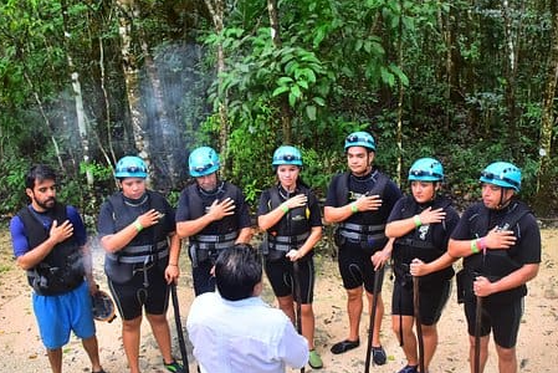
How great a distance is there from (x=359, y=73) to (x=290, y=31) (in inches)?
46.5

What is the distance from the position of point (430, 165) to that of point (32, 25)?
256 inches

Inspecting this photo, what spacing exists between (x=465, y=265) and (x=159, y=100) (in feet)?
18.6

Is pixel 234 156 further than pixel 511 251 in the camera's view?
Yes

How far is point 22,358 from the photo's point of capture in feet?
17.9

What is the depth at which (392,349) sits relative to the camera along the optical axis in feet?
17.1

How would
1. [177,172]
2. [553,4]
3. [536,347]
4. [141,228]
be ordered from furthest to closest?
[177,172] > [553,4] > [536,347] > [141,228]

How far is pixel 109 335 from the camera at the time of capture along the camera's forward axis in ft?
18.9

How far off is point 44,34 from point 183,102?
8.24 ft

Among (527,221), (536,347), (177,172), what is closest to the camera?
(527,221)

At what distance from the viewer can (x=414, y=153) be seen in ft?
33.3

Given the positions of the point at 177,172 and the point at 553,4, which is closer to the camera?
the point at 553,4

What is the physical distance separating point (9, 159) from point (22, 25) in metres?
3.37

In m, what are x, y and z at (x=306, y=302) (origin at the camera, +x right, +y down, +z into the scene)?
(0.25, 1.06, 4.99)

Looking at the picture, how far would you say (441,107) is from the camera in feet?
39.2

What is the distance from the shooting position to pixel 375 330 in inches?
201

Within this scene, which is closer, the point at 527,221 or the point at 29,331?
the point at 527,221

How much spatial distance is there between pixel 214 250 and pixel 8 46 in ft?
20.3

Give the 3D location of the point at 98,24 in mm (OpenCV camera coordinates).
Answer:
(-3134, -2825, 9766)

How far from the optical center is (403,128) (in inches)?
445

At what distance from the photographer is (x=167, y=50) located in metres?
10.1

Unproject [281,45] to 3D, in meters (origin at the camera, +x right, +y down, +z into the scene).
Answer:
(0.03, -1.47, 5.77)

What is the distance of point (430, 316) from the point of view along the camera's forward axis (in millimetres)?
4316
